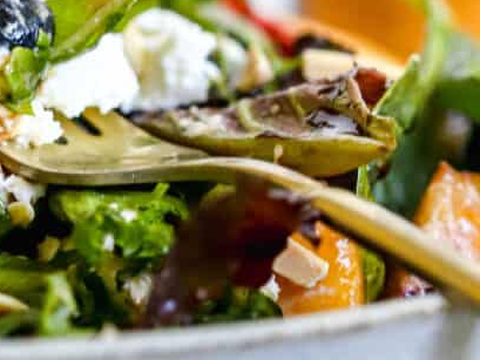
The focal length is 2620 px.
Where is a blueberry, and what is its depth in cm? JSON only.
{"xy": [5, 20], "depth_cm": 37.8}
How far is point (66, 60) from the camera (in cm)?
38.7
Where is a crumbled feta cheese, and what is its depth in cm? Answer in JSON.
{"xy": [169, 61], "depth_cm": 40.4}
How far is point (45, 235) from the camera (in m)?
0.38
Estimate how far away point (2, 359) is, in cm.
30.1
